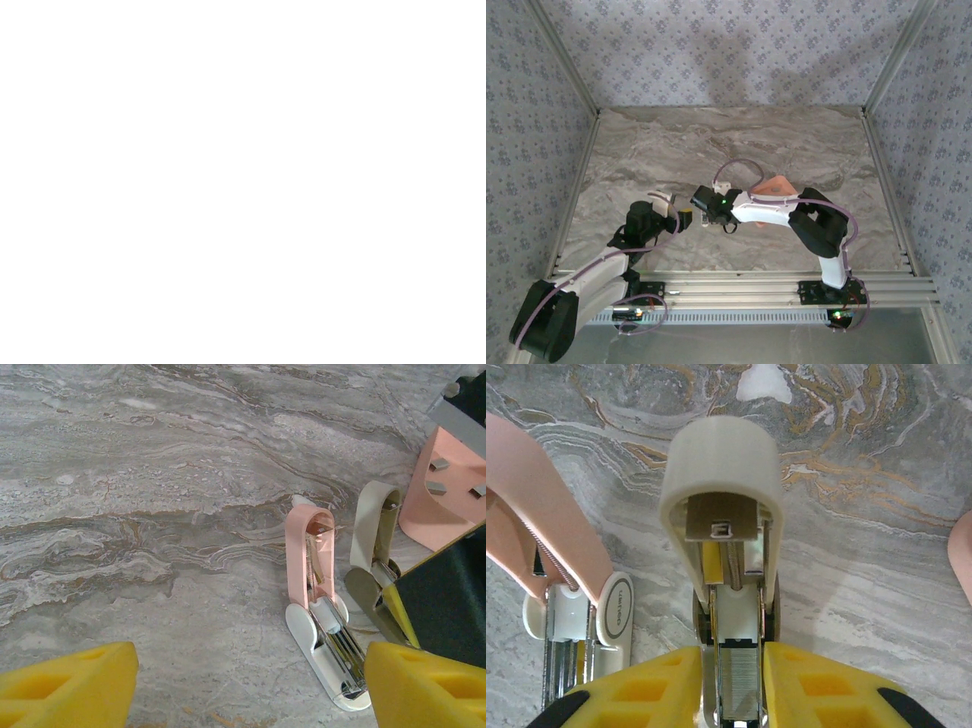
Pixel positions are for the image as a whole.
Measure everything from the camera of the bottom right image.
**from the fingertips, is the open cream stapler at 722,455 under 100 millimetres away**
Yes

